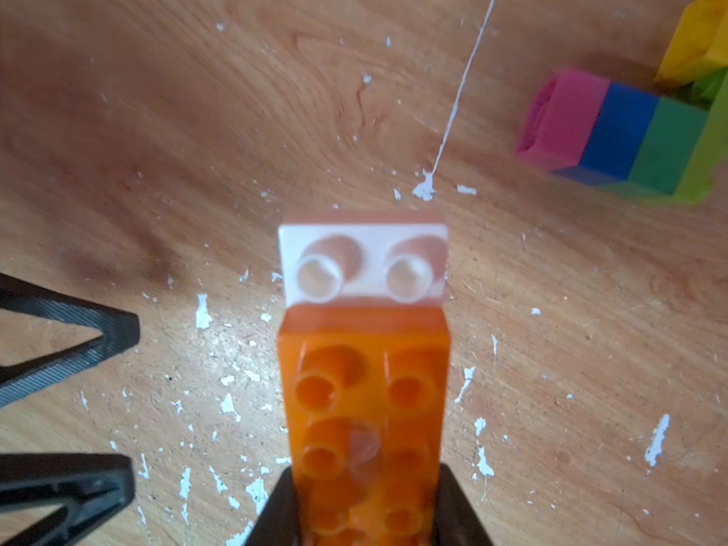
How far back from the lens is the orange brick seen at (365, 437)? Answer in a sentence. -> The estimated depth of the orange brick seen at (365, 437) from the camera is 76mm.
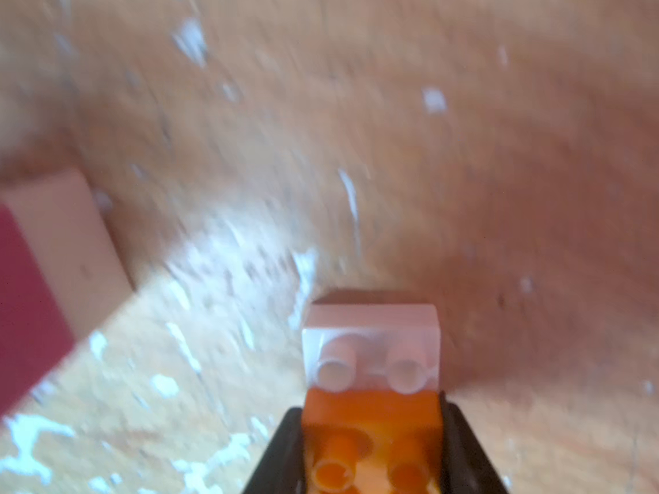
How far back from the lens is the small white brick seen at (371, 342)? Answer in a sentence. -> The estimated depth of the small white brick seen at (371, 342) from the camera is 90mm.
